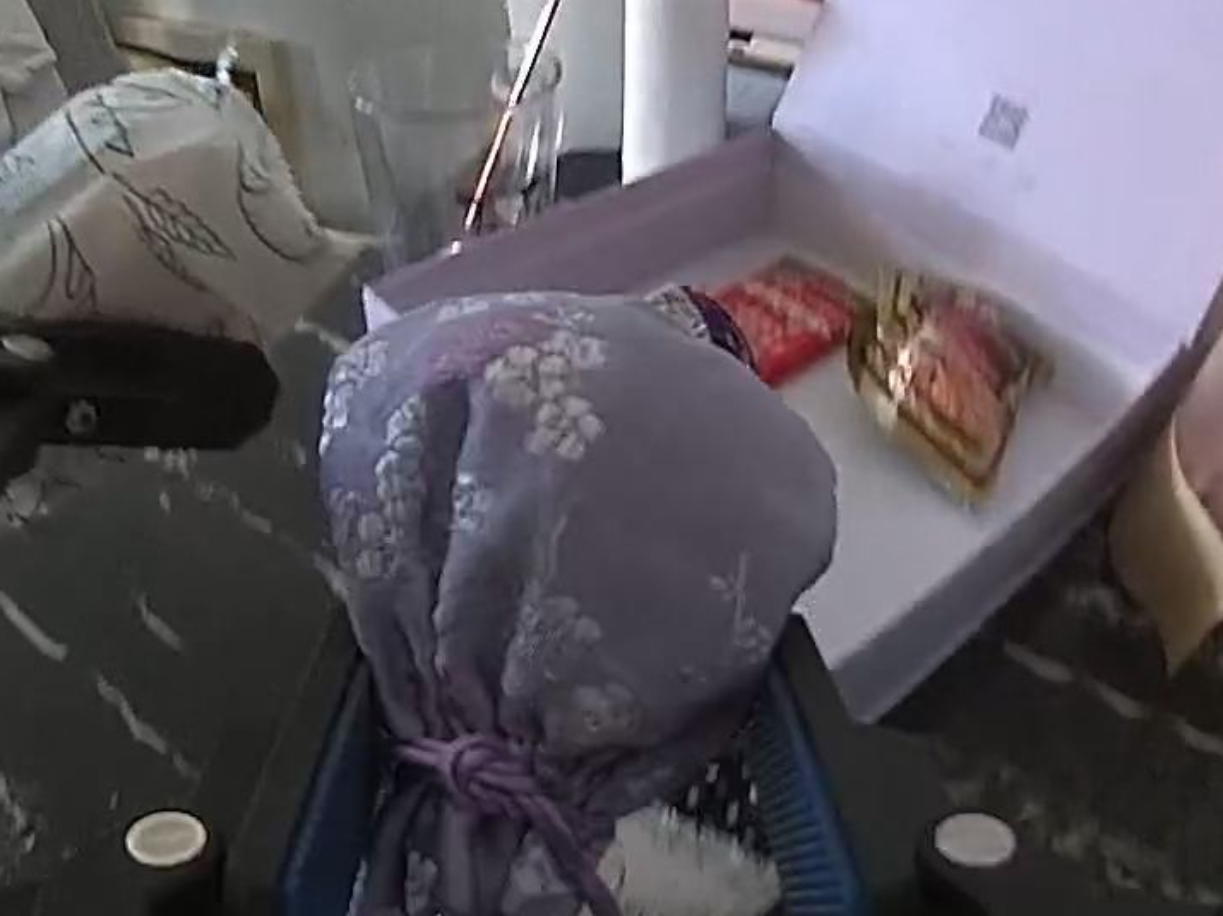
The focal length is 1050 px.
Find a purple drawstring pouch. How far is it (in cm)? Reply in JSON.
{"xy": [571, 531], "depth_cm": 9.8}
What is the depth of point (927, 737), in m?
0.293
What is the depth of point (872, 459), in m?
0.384
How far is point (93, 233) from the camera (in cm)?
14.4
